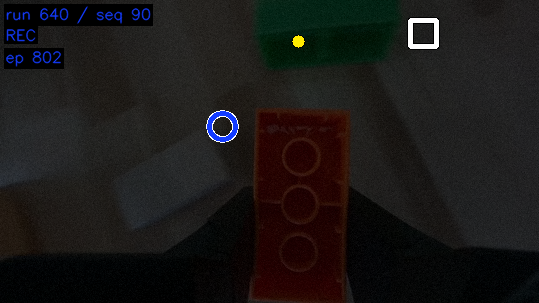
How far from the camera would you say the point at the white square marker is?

14.1 cm from the camera.

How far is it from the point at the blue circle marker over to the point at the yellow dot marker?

Around 6.2 cm.

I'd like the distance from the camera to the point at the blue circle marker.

Looks like 15.4 cm.

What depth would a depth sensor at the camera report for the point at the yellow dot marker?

About 14.5 cm.

